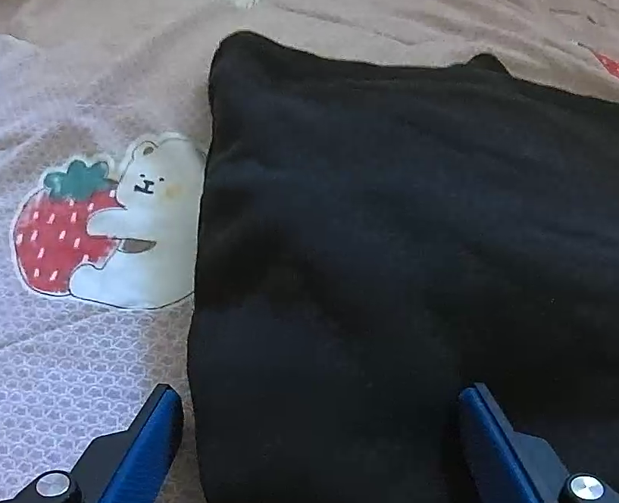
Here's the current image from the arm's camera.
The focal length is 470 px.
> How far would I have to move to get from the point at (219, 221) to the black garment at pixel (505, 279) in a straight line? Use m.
About 0.086 metres, straight-line.
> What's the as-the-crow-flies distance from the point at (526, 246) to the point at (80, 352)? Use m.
0.142 metres
